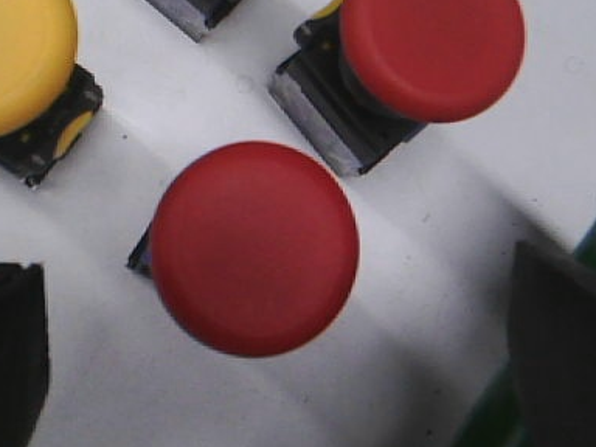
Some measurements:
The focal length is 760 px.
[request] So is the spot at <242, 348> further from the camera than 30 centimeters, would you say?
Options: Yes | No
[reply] No
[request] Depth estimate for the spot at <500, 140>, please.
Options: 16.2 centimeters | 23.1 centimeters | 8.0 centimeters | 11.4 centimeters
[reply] 23.1 centimeters
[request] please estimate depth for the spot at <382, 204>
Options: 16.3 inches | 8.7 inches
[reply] 8.7 inches
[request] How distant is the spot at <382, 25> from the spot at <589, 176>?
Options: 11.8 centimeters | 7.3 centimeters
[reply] 11.8 centimeters
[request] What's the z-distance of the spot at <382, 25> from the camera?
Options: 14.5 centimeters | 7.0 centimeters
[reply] 14.5 centimeters
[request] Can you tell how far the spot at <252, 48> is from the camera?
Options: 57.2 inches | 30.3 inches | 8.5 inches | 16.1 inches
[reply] 8.5 inches
